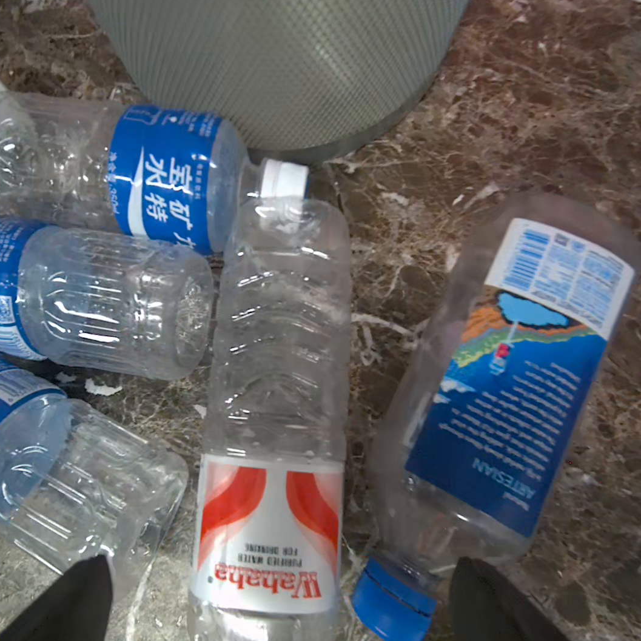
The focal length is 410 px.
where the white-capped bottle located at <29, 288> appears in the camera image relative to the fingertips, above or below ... above
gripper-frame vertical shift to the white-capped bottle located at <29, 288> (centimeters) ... 3.1 up
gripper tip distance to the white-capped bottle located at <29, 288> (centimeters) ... 15.3
